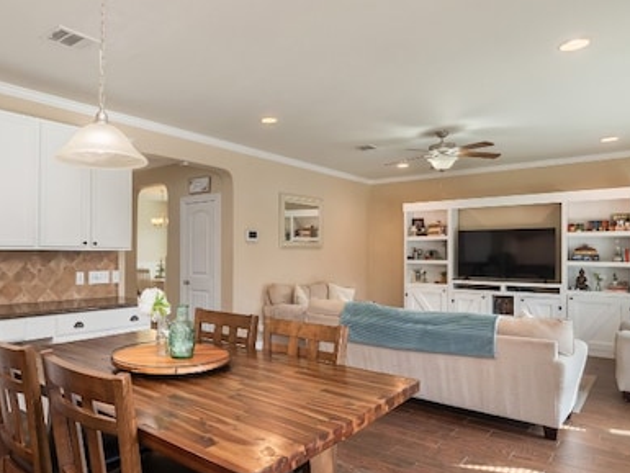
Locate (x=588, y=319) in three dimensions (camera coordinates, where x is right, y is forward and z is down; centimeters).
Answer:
(345, 674, 112)

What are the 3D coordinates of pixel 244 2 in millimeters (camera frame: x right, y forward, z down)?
(-402, 2561, -1259)

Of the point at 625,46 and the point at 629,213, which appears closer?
the point at 625,46

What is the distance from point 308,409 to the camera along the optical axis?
1396mm

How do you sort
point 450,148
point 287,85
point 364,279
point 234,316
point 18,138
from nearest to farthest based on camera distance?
point 234,316
point 18,138
point 287,85
point 450,148
point 364,279

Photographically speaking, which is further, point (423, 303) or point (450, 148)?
point (423, 303)

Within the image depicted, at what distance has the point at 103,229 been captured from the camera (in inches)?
152

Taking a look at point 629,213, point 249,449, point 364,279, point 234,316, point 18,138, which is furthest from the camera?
point 364,279

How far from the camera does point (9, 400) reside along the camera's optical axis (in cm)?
143

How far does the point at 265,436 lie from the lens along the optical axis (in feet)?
3.84

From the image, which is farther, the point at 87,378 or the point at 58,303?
the point at 58,303

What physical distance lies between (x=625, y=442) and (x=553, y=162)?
183 inches

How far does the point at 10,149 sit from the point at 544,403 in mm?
4292

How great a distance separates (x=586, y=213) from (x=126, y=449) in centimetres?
741

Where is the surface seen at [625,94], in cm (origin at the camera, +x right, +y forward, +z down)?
(252, 451, -117)

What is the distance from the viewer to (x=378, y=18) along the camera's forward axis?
2875 millimetres

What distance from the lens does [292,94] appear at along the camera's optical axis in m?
4.04

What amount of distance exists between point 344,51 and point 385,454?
2701mm

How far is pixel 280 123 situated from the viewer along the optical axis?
16.0 feet

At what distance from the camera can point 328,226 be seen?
7.52 m

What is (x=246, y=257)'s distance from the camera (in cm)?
576

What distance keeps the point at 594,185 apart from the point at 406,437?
5.24m

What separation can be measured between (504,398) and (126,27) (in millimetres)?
3653
